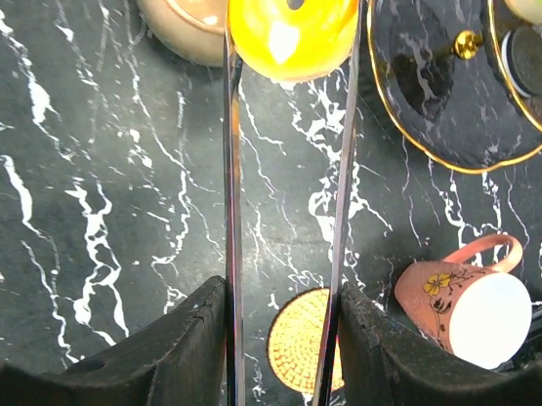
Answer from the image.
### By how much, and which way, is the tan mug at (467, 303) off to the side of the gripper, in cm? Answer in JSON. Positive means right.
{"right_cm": 14.1}

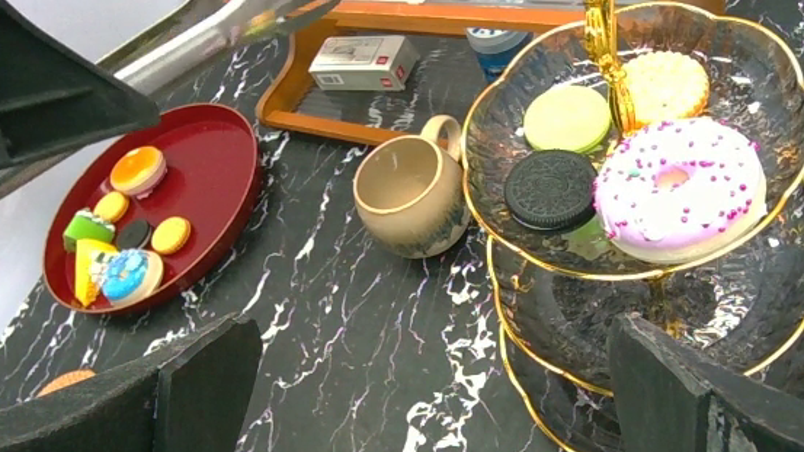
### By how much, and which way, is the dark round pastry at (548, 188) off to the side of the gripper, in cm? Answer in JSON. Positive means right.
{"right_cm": 5.1}

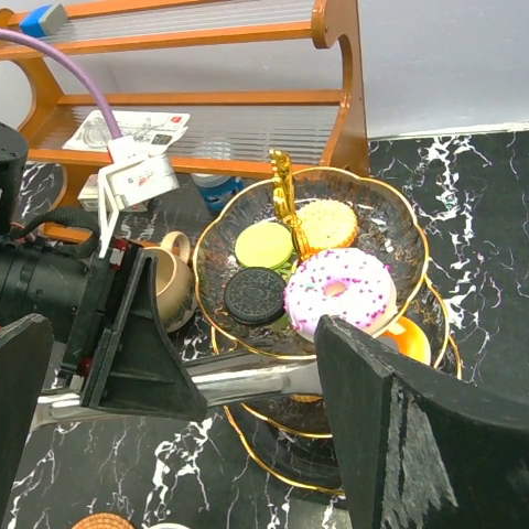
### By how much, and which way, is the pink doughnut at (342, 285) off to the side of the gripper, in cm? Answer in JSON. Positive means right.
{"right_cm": 9.4}

